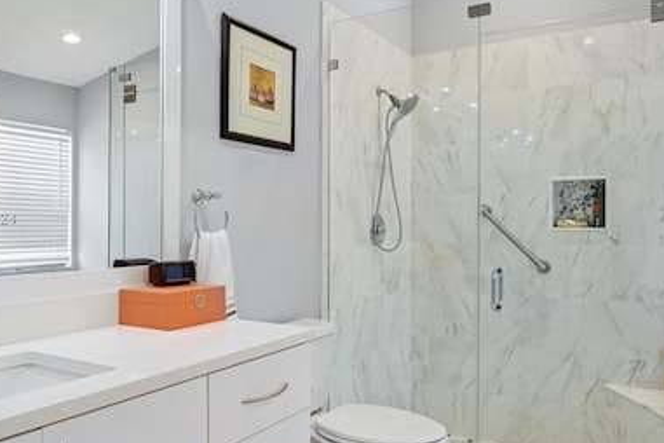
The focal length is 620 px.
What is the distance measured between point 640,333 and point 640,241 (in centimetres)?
39

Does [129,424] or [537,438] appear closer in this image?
[129,424]

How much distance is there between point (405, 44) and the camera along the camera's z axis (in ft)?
9.84

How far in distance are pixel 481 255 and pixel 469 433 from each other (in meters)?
0.80

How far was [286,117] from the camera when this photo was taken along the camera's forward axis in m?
2.43

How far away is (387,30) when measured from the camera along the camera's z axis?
2.98 m

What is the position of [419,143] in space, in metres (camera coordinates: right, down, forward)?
(0.42, -0.37, 2.95)

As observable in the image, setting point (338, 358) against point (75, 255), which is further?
point (338, 358)

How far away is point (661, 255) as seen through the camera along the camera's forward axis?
241 centimetres

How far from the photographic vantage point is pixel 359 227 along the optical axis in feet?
9.46

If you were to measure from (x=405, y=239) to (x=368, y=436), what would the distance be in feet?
3.86

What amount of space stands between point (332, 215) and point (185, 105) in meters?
0.95

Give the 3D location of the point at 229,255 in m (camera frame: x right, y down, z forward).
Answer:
(-0.32, 0.11, 1.95)

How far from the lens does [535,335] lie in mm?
2736

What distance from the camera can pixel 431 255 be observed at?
9.69 ft

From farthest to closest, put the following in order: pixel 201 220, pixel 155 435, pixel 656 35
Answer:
pixel 656 35
pixel 201 220
pixel 155 435

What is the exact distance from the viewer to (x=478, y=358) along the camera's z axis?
2.83 metres

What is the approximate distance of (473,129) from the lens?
111 inches

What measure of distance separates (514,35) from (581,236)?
0.93m

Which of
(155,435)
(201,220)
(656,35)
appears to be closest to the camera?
(155,435)

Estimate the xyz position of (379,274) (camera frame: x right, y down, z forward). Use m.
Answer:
(0.23, 0.26, 2.95)

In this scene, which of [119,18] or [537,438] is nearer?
[119,18]

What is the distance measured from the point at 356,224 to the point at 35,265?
1.55m
